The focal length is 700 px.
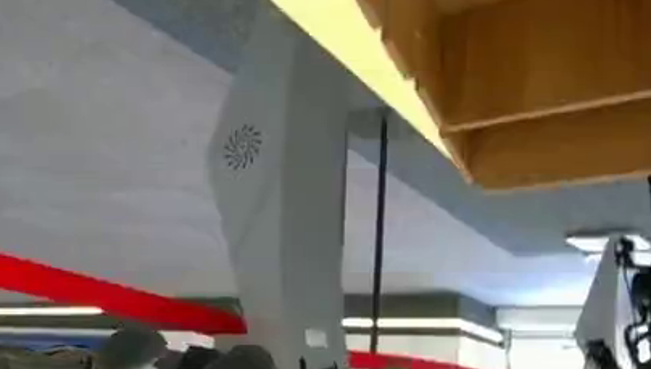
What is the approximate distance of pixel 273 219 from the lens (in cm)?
121.7

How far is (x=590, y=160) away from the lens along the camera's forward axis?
27.4cm

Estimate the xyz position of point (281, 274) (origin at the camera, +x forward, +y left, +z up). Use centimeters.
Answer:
(118.0, 7.8, -15.4)

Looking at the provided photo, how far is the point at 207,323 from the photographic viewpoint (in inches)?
47.93

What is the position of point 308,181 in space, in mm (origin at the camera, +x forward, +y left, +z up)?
(1303, 36, 5)

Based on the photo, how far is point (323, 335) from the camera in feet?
4.097

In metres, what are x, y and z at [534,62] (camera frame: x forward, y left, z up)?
(0.272, -0.075, 0.045)

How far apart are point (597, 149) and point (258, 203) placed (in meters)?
0.996

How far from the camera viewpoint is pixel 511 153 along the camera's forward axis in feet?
0.964

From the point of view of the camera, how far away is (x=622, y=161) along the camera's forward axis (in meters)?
0.267

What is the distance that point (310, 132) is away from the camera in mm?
1332

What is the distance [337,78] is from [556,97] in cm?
118.8

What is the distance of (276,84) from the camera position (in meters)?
1.313

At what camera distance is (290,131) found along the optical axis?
4.197 ft
